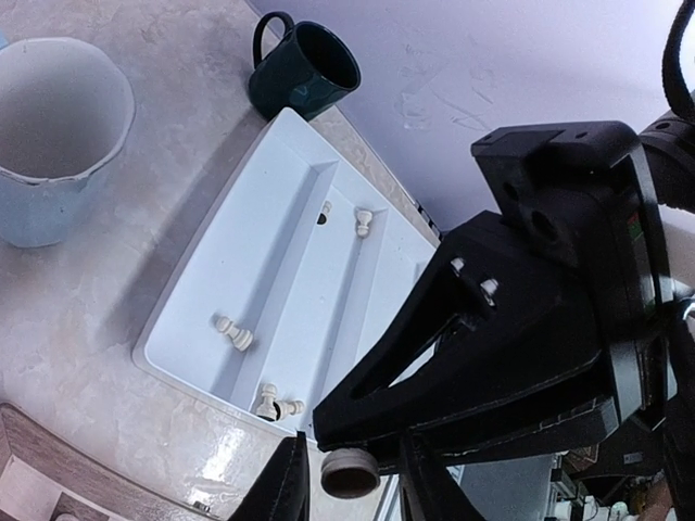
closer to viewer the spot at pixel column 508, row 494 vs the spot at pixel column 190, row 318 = The spot at pixel column 190, row 318.
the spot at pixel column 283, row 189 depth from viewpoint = 0.356 metres.
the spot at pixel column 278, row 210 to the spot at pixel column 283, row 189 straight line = 0.025 metres.
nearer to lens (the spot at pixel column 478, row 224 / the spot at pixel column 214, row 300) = The spot at pixel column 478, row 224.
